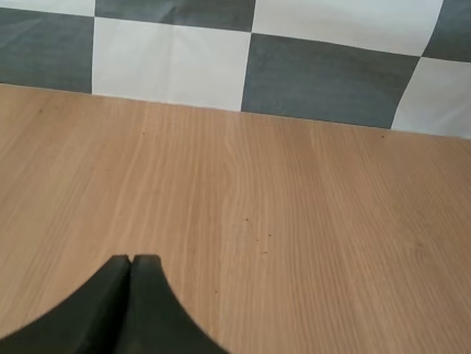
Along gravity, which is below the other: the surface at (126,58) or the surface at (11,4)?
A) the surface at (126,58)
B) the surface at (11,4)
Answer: A)
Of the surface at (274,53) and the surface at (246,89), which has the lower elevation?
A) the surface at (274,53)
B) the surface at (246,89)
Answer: B)
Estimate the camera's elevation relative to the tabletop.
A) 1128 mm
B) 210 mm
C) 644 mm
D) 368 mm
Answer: B)
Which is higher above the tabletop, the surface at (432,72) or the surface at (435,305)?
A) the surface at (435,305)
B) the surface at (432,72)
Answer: B)
